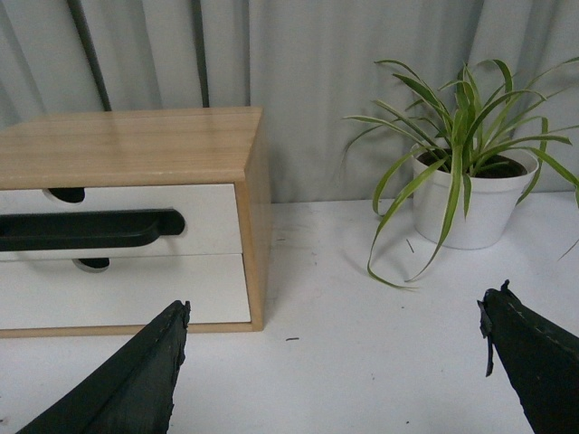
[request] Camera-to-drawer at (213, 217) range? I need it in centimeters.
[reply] 35.0 cm, roughly.
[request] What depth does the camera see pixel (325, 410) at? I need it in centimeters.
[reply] The camera is 35.0 cm from pixel (325, 410).
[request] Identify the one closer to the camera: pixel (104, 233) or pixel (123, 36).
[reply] Looks like pixel (104, 233).
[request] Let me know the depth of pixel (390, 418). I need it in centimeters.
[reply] Estimated at 34.1 cm.
